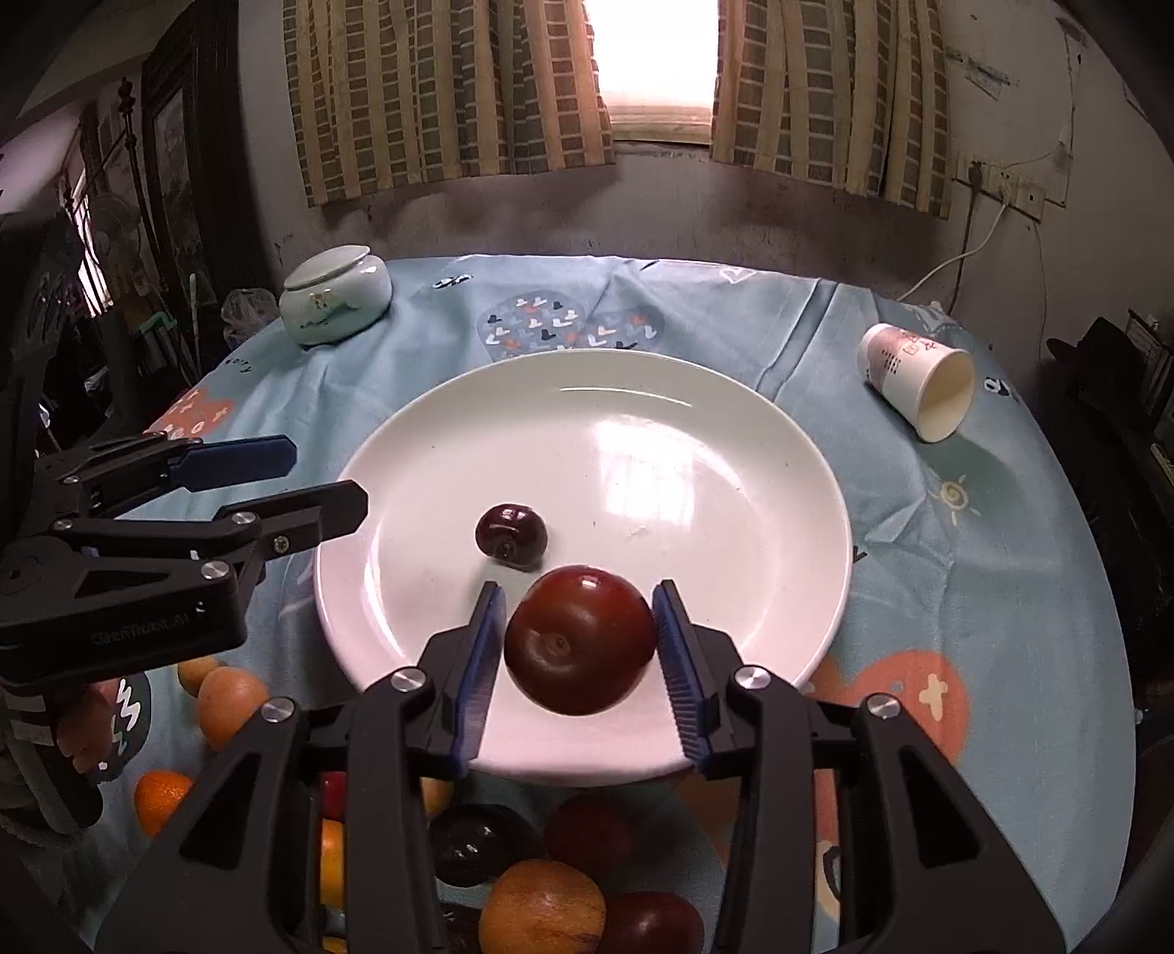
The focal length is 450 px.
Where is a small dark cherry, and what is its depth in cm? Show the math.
Pixel: (512, 534)
Opposite edges: (476, 523), (547, 546)
Apparent span = √((547 − 476)² + (546 − 523)²) = 75 px
Actual span ≈ 3.3 cm
Distance = focal length × actual span ÷ apparent span = 450 × 3.3 ÷ 75 = 19.8 cm
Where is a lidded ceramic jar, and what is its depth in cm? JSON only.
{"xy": [334, 305], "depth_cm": 39.8}
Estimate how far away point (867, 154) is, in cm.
46.8
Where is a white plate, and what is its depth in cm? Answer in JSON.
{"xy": [661, 456], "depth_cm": 25.6}
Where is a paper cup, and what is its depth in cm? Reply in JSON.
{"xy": [918, 382], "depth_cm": 23.0}
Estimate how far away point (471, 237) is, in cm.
100.2
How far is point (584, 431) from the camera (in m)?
0.28
